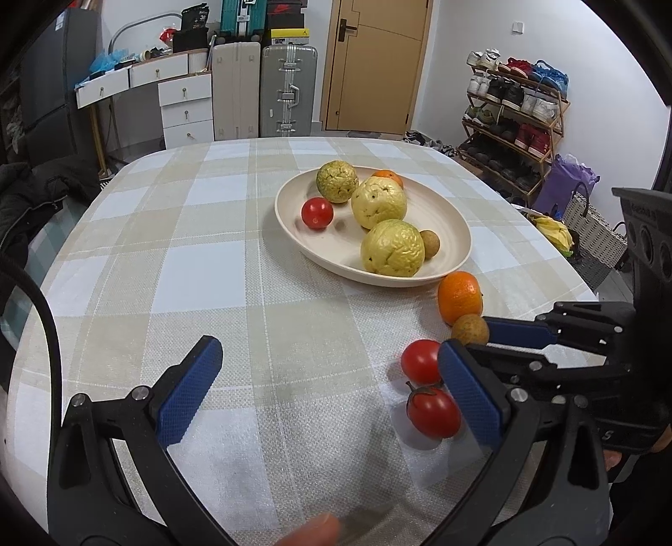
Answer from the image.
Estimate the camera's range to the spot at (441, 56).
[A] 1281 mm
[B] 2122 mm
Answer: B
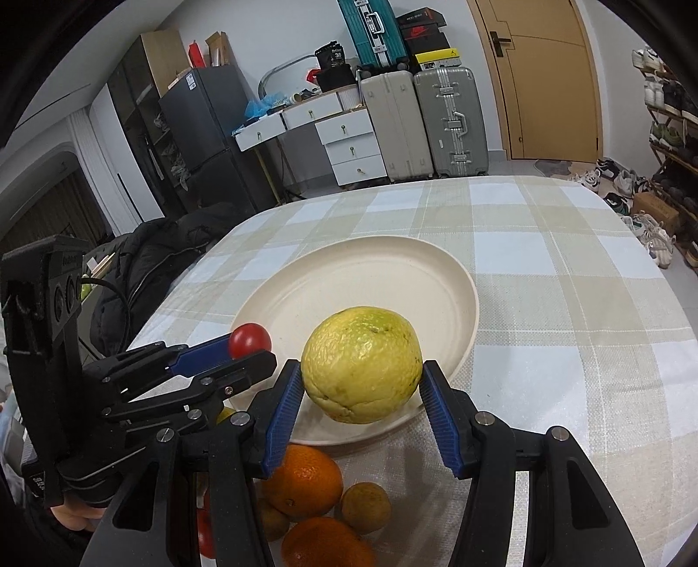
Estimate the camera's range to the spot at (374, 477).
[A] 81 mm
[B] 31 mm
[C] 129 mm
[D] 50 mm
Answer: C
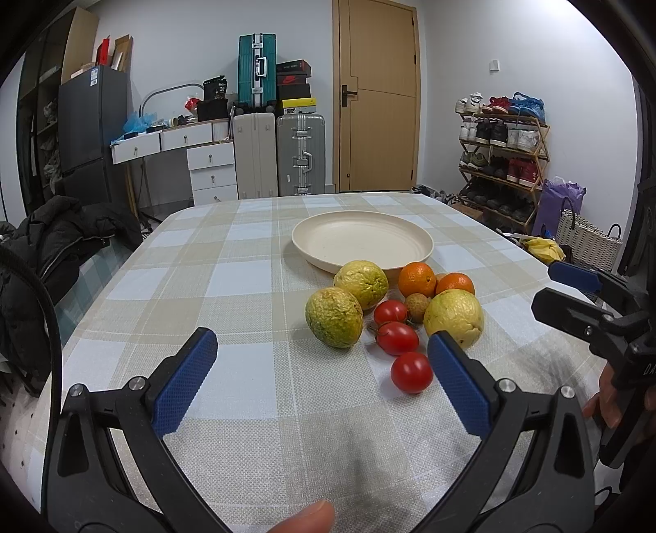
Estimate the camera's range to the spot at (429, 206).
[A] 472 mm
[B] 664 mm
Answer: B
